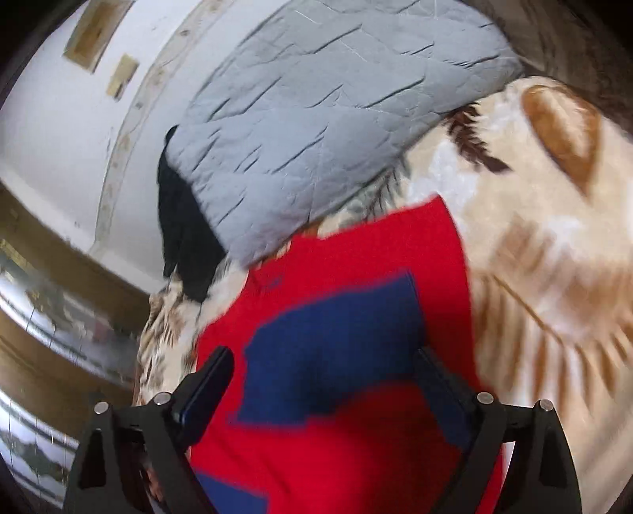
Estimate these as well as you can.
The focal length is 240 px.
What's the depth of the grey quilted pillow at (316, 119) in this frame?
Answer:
Approx. 0.247m.
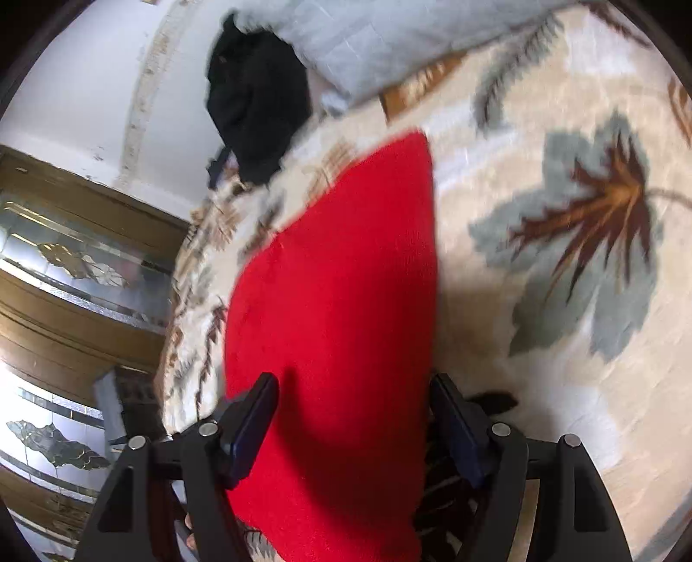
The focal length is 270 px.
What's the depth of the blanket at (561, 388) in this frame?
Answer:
Approx. 0.086m.
